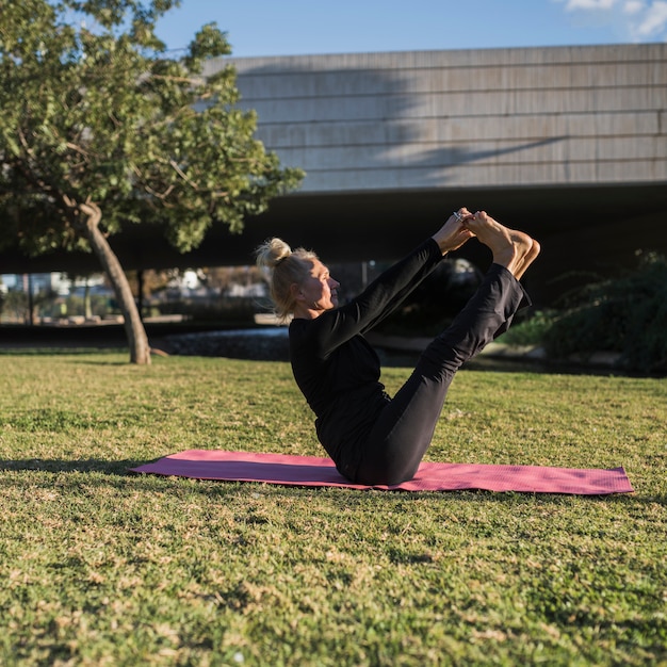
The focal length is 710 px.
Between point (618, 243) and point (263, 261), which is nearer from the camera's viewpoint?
point (263, 261)

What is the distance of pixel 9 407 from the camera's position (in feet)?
23.2

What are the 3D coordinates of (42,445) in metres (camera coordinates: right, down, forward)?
(-2.12, 0.82, 5.17)

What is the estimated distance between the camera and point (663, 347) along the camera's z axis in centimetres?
1355

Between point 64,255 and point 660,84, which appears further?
point 64,255

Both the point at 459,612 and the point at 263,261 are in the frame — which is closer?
the point at 459,612

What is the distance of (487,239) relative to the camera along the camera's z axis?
12.7 ft

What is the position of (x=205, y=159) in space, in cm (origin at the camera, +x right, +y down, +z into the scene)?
(-223, -303, 1239)

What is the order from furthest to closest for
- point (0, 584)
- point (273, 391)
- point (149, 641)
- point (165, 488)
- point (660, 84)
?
point (660, 84) → point (273, 391) → point (165, 488) → point (0, 584) → point (149, 641)

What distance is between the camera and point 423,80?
1738 cm

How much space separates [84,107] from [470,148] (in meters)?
9.52

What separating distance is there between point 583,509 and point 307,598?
1.70m

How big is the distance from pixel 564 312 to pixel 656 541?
14.7 meters

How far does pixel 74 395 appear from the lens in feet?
26.3

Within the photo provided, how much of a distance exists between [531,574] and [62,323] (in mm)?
49480

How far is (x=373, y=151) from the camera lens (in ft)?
57.2

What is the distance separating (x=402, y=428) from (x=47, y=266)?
3409cm

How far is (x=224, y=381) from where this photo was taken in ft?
32.0

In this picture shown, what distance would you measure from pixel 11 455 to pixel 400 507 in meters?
2.85

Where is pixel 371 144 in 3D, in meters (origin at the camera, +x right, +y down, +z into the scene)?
(0.93, -4.64, 17.45)

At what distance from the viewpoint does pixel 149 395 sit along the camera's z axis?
8156mm

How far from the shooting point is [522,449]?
5.18 metres

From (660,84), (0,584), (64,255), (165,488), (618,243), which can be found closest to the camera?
(0,584)
